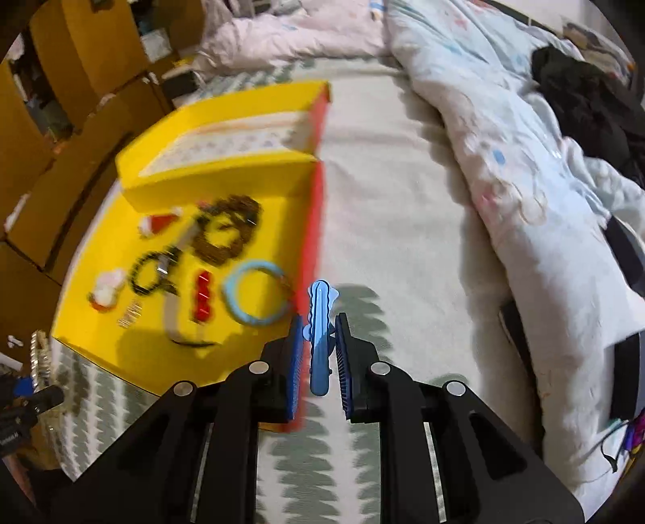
> Could you estimate how far the blue hair clip at x=321, y=323 is from the camera (mm)? Number only.
109
> Could you estimate how far the rumpled white duvet at x=503, y=133 is from the camera (mm)? Number only.
235
> Could you estimate how far the surface at x=271, y=115 is from the camera (mm)? Number only.
399
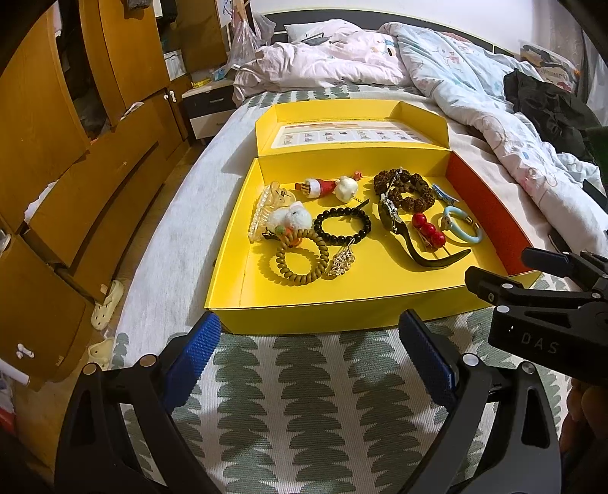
> Could you estimate how far the open yellow box at x=380, y=304 is from the camera (mm)? Number only.
168
> Could you estimate how far the dark strap at x=408, y=245 is from the camera (mm)? Number only.
232
> Could you estimate how far the white plush clip at x=294, y=217 is from the camera (mm)? Number only.
253
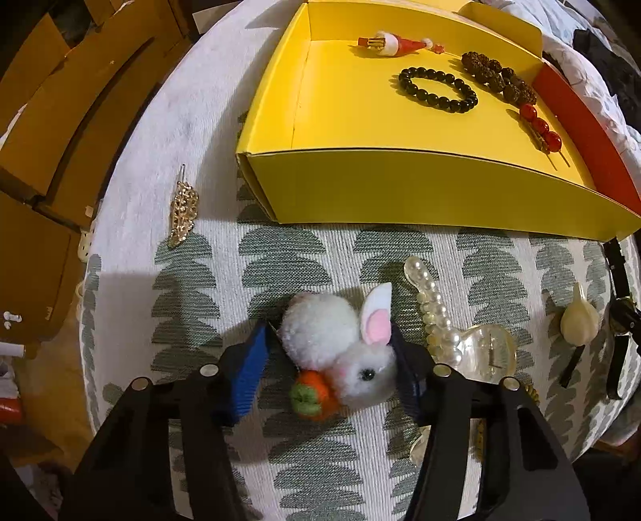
> Could you estimate how far the leaf-patterned cloth at x=281, y=261 is from the camera (mm)? Number only.
128
> Could you estimate how far the surface at x=168, y=328 is from the camera (mm)? Number only.
118
> Could you estimate how far the white rabbit clip at x=340, y=345 is from the camera (mm)? Number only.
91
